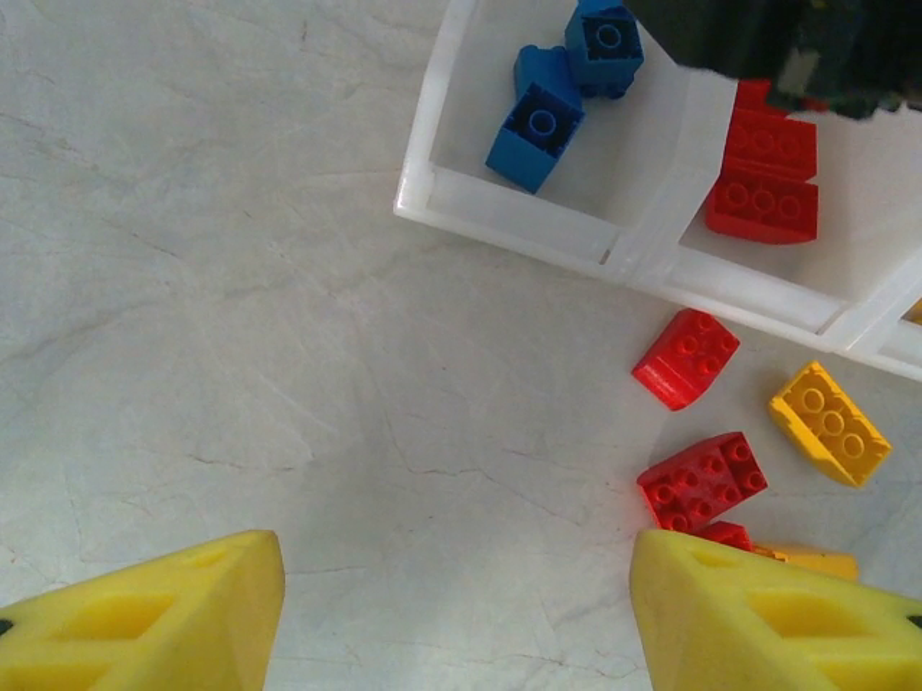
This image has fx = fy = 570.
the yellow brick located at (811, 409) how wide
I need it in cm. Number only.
3.7
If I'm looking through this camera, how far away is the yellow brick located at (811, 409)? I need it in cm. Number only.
29.8
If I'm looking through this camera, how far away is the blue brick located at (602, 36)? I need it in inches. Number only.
11.7
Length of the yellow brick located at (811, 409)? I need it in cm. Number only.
6.3
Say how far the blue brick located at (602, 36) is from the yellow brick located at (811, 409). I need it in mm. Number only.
227
